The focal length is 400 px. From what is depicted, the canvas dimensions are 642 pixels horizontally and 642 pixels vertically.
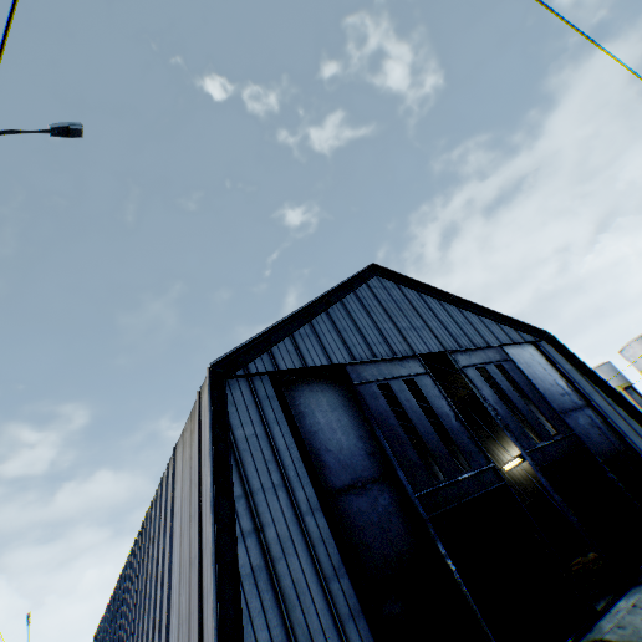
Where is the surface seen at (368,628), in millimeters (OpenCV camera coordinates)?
(1188, 7852, 10779)

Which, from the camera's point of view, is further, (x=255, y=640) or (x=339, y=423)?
(x=339, y=423)

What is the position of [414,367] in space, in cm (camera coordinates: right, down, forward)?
(427, 215, 1872)

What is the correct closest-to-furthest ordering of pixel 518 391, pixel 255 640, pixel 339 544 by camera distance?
pixel 255 640, pixel 339 544, pixel 518 391

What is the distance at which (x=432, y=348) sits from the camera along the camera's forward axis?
20632 millimetres

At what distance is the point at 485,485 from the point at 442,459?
1865 mm

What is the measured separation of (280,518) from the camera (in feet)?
38.0

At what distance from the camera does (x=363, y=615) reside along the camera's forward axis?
10931 millimetres

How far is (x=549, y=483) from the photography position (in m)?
17.2

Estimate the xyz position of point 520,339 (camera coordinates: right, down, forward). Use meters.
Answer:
(12.31, 1.12, 25.55)

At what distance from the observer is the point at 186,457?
48.9ft

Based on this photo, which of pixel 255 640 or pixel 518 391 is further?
pixel 518 391

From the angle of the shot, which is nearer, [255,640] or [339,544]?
[255,640]

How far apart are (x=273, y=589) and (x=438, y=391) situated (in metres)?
10.8

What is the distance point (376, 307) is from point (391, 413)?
6545 millimetres

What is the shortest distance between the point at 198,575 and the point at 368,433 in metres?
7.50

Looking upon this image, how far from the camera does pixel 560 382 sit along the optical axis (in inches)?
940

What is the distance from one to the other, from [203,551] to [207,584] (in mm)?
873

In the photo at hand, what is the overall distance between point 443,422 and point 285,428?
23.4ft

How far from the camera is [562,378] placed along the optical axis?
24.3m

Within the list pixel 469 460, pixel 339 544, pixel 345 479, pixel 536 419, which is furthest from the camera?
pixel 536 419

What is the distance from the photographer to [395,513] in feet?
45.7

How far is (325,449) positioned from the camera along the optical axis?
47.2 feet
